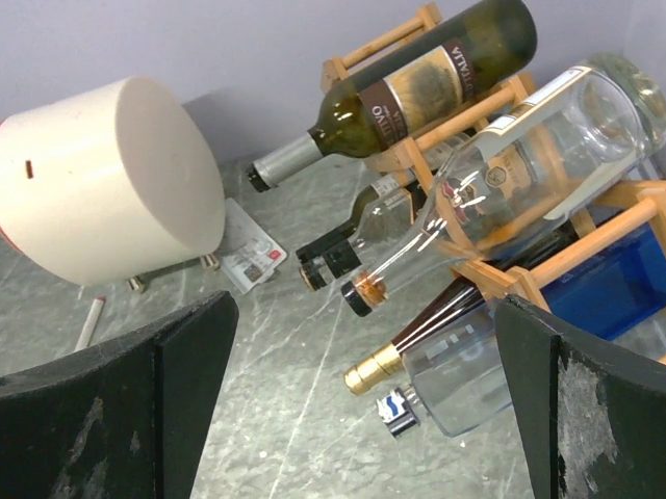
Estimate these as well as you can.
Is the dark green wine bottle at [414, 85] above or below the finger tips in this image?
above
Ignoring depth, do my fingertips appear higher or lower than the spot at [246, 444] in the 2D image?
higher
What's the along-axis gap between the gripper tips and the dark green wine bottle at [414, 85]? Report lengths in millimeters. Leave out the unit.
275
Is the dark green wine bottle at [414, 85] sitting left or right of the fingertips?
right
